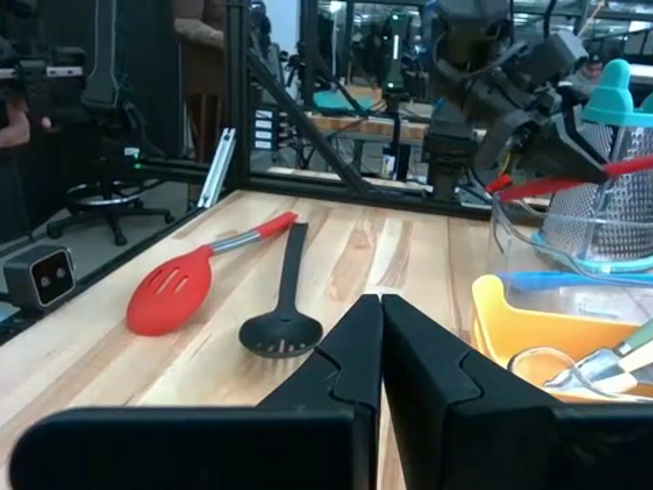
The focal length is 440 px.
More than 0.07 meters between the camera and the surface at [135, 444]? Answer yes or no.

No

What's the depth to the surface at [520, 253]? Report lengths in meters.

Approx. 0.607 meters

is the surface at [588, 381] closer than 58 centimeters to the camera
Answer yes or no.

Yes

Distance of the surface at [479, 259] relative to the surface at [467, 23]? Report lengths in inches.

Approx. 12.0 inches

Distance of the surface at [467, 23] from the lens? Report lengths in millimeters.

Approx. 402 millimeters

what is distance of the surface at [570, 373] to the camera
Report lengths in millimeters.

Approx. 329 millimeters

